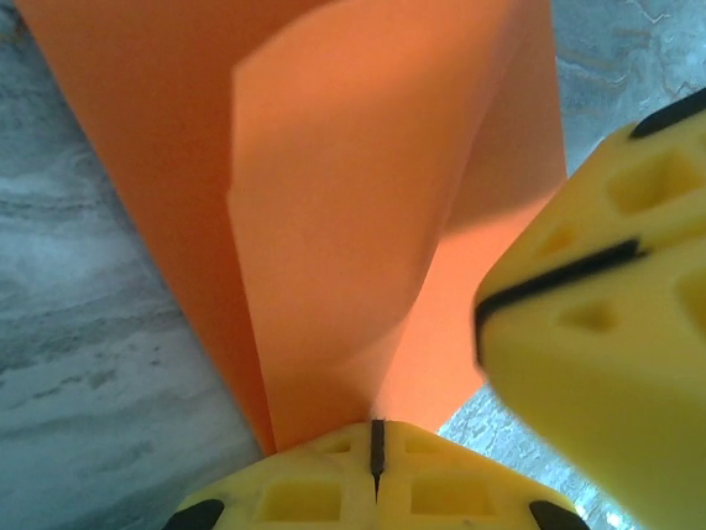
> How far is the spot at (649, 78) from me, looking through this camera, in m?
around 0.137 meters
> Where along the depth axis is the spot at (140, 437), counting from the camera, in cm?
around 6.6 centimeters
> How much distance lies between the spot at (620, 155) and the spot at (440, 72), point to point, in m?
around 0.033 meters
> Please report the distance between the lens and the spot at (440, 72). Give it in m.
around 0.085 meters
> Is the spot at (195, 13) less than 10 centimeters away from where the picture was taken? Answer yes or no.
yes
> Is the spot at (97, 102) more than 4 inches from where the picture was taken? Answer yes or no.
no
